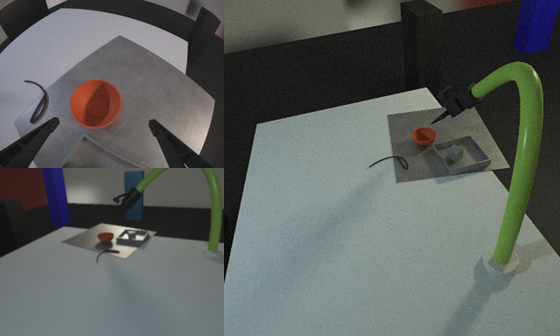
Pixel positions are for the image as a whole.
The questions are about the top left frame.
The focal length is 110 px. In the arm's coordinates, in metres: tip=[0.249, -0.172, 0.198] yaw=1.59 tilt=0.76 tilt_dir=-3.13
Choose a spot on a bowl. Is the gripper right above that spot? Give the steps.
Bowl: pixel (96, 104)
Going straight down, the gripper lands at: (107, 133)
Gap right in the picture ≈ -0.028 m
Gap up in the picture ≈ 0.064 m
Picture right, in the arm's axes = (cos(yaw), sin(yaw)) = (cos(1.59), sin(1.59)) = (-0.019, 1.000)
Picture up, in the arm's axes = (-sin(yaw), cos(yaw)) = (-1.000, -0.019)
Move = gap right · picture right + gap up · picture up = -0.028 · (-0.019, 1.000) + 0.064 · (-1.000, -0.019) = (-0.063, -0.029) m
Goal = tip + move = (0.249, -0.172) + (-0.063, -0.029) = (0.186, -0.201) m
Distance to move = √((-0.063)² + (-0.029)²) = 0.069 m
Lined up (within 0.02 m)? 0.069 ≥ 0.02, so no
